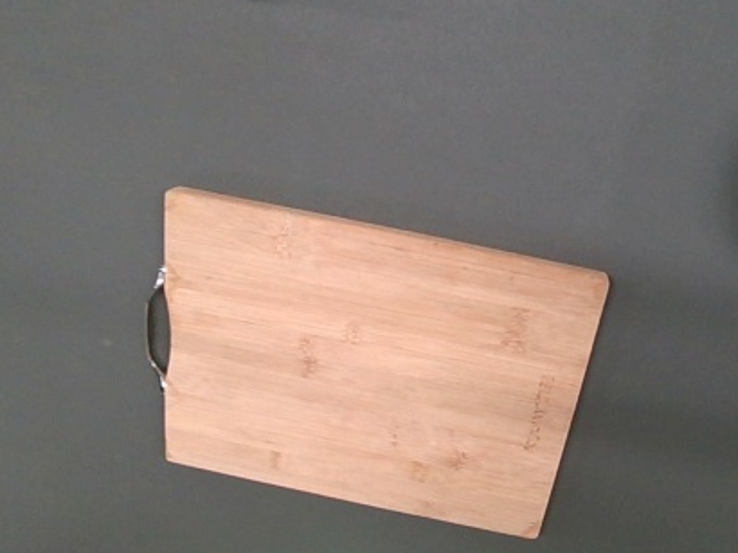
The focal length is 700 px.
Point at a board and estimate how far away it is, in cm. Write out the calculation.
Location: (360, 362)
Endpoints: (169, 323), (575, 407)
Size in the image = √((575 - 169)² + (407 - 323)²) = 415 px
Actual size ≈ 32.8 cm
Distance from the camera = focal length × actual size / size in the image = 700 × 32.8 / 415 = 55.3 cm
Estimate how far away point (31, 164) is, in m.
0.524
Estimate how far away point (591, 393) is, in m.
0.551
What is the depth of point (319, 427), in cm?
57.8
